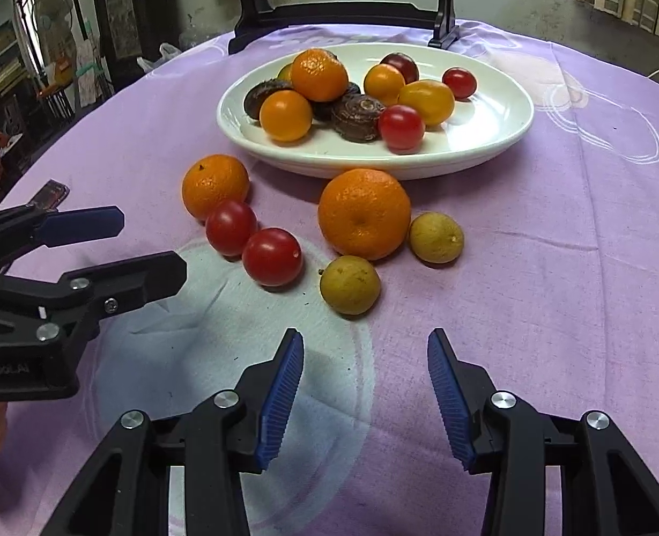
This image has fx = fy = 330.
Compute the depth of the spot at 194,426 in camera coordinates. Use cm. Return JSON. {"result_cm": 6.9}
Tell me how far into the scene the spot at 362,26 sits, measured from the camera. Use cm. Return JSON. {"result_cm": 44.2}
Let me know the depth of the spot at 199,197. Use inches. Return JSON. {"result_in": 7.1}
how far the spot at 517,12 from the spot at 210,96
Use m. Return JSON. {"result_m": 0.944}
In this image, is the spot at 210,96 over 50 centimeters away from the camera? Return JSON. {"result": false}
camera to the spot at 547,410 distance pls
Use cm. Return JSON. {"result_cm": 10.8}
